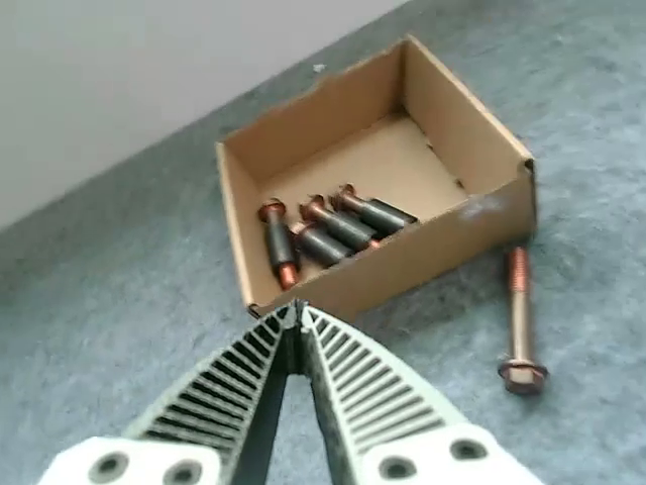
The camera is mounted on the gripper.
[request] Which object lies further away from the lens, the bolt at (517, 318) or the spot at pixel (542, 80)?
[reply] The spot at pixel (542, 80)
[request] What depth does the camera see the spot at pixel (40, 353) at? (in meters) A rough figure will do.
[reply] About 0.35 m
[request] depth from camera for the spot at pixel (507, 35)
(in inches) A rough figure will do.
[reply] About 14 in
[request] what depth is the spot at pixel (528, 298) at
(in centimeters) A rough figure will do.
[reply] About 22 cm
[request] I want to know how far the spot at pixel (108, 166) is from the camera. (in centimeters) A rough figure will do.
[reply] About 47 cm
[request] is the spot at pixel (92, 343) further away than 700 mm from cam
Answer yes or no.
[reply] No
